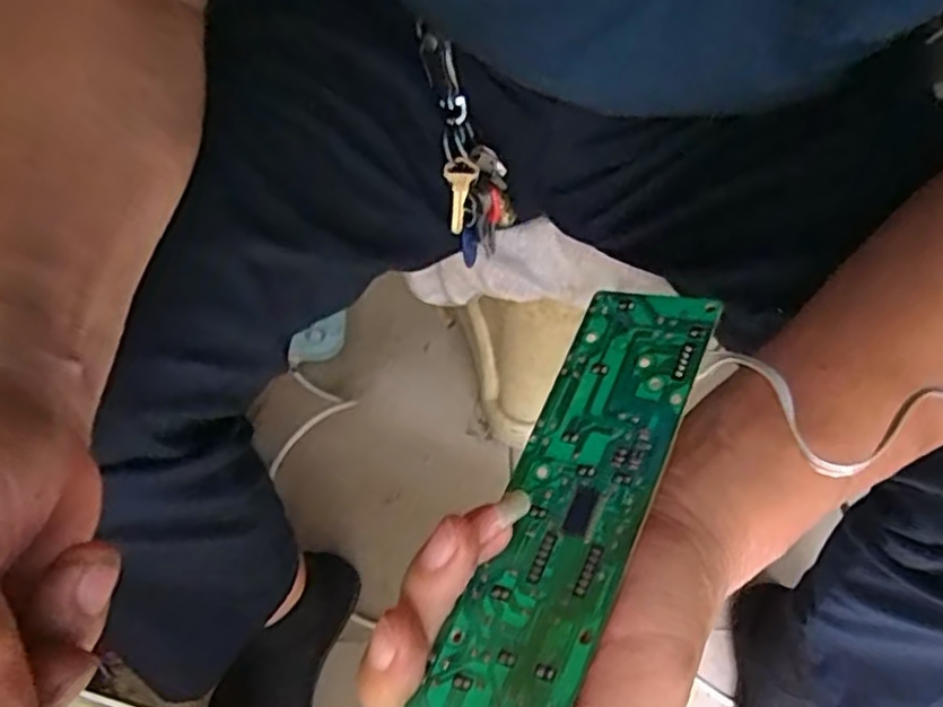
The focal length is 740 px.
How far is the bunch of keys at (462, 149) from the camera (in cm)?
47.9
